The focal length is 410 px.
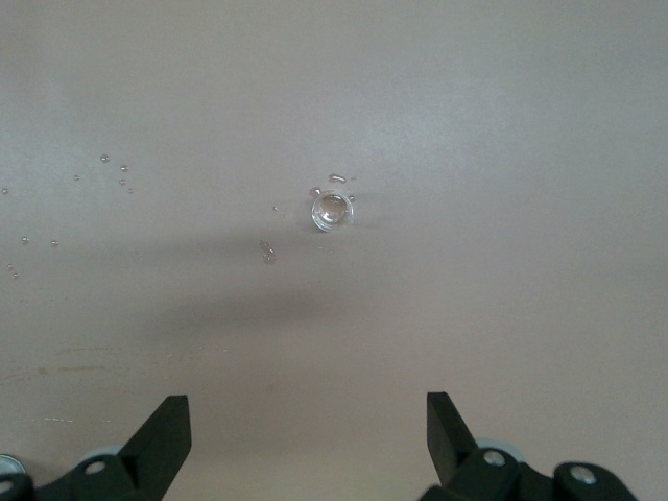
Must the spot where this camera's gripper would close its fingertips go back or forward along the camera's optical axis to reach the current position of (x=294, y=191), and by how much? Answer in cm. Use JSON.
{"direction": "forward", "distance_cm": 39.1}

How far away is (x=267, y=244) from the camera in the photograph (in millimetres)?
568

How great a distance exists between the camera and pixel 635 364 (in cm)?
59.3

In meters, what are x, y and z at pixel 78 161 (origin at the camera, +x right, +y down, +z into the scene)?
(-0.355, -0.125, 0.551)

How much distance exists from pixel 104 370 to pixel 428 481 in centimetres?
52.8

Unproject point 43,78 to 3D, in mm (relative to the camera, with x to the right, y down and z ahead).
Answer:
(-390, -231, 533)

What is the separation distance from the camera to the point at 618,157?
0.54 meters

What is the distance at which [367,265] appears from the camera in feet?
1.88

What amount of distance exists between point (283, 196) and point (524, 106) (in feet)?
1.12

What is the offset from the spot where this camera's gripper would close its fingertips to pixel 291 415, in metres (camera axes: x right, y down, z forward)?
(-0.057, 0.190, 0.450)

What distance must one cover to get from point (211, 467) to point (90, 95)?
572 mm

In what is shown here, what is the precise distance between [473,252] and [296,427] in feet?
1.22

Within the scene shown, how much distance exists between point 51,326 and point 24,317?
4.1cm

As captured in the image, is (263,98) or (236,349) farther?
(236,349)

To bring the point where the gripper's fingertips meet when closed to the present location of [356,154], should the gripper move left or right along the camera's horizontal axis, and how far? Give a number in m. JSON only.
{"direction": "right", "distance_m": 0.038}

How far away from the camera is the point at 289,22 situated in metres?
0.52

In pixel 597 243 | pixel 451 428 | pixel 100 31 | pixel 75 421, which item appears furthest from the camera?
pixel 75 421

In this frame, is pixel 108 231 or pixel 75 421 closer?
pixel 108 231

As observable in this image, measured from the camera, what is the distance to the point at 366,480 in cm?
63.2

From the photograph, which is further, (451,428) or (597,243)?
(597,243)

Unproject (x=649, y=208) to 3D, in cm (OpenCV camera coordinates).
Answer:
(43.2, -6.1, 55.1)

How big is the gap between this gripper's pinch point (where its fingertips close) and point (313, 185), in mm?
418

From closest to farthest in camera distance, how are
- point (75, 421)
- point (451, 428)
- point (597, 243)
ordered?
1. point (451, 428)
2. point (597, 243)
3. point (75, 421)

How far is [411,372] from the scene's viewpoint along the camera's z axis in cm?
59.9

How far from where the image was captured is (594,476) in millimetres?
94

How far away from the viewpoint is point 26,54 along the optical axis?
528mm

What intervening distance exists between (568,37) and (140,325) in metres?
0.71
